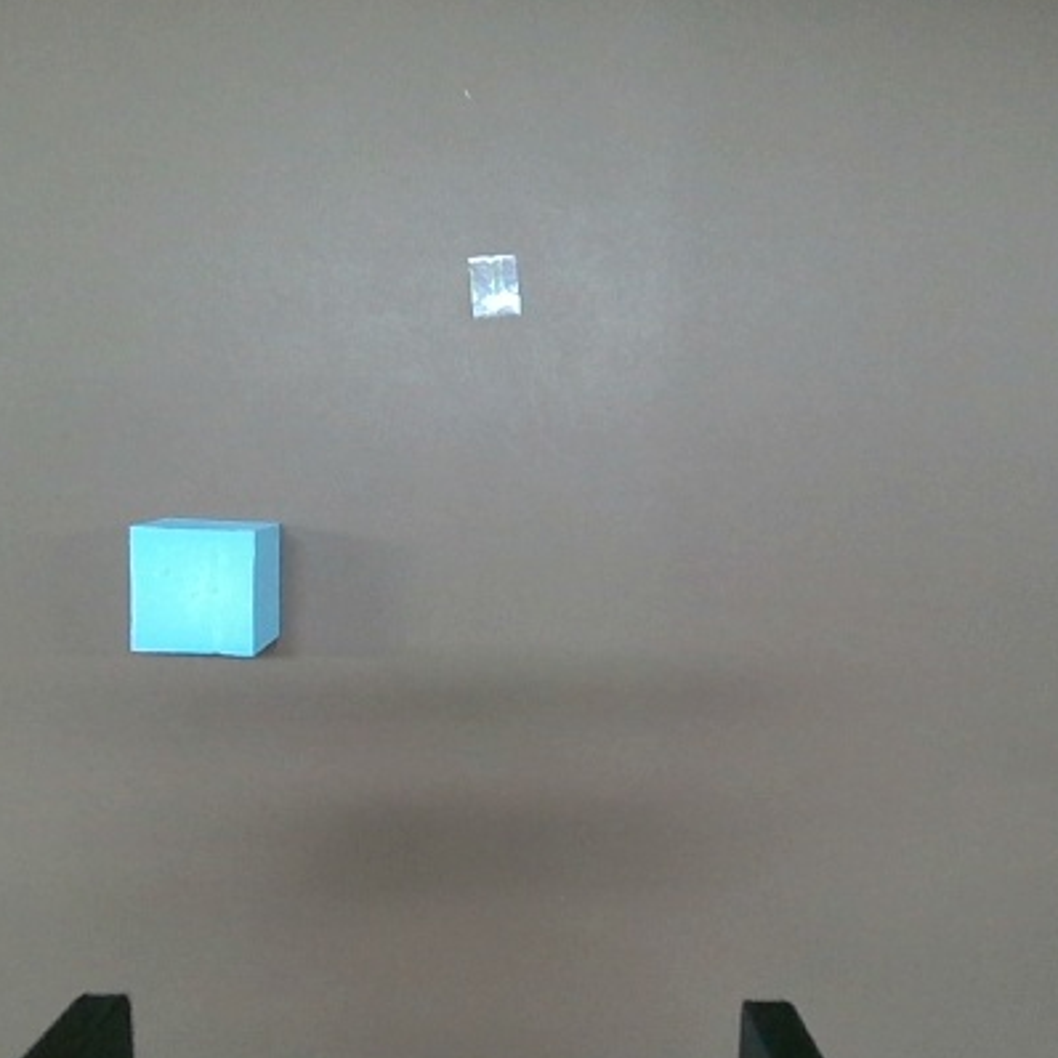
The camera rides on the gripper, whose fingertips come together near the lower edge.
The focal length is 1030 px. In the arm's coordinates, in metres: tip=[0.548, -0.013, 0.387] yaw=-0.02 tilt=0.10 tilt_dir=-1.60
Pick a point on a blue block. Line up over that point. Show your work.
Blue block: at (206, 578)
Going straight down, the gripper lands at: (486, 609)
Error right in the image ≈ -0.134 m
Error up in the image ≈ 0.027 m
Image right, in the arm's axes = (cos(yaw), sin(yaw)) = (cos(-0.02), sin(-0.02)) = (1.000, -0.020)
Image up, in the arm's axes = (-sin(yaw), cos(yaw)) = (0.020, 1.000)
Move = error right × image right + error up × image up = -0.134 × (1.000, -0.020) + 0.027 × (0.020, 1.000) = (-0.133, 0.030) m
Target = tip + move = (0.548, -0.013) + (-0.133, 0.030) = (0.415, 0.017) m
Distance to move = √((-0.133)² + 0.030²) = 0.136 m
Lined up already (within 0.02 m)? 0.136 ≥ 0.02, so no
